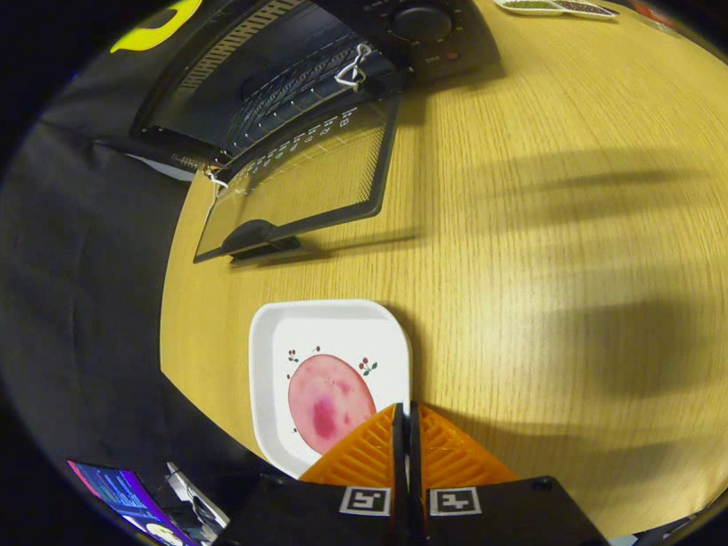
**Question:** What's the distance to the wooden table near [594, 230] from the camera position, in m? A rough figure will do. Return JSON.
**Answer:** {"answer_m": 0.10}

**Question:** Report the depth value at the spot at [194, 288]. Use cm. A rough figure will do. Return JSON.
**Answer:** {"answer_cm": 42}

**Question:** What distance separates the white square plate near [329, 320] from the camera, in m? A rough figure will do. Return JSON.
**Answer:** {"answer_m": 0.19}

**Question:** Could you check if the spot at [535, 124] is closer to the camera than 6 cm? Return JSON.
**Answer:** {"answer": false}

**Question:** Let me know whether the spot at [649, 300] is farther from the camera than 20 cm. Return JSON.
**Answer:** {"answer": false}

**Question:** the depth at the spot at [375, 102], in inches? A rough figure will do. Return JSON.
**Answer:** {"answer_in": 6}

